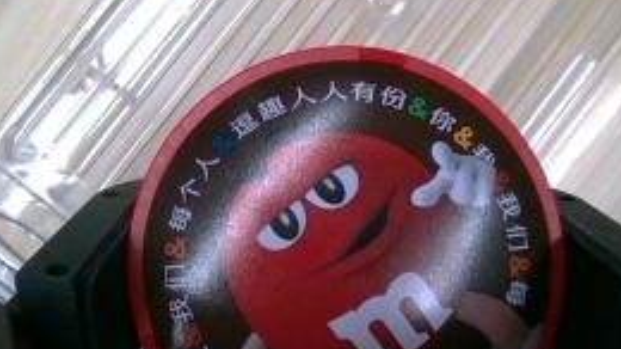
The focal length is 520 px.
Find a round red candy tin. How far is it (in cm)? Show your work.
Location: (345, 233)
Edges: (130, 266), (562, 266)
Apparent size = 562 - 130 = 432 px
Physical size: about 5.8 cm
Depth = focal length * physical size / apparent size = 520 * 5.8 / 432 = 7.0 cm
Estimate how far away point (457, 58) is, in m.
0.184
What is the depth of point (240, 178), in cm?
6.7
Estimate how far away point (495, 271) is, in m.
0.069
